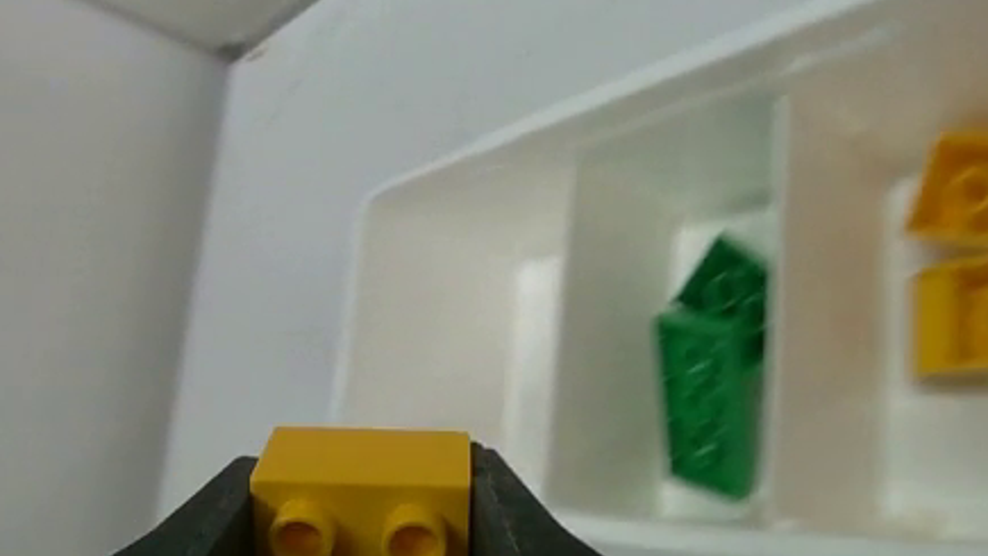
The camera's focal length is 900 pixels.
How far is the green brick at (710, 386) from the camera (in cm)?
31.7
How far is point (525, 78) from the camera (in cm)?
47.5
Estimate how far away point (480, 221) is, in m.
0.399
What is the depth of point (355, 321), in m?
0.396
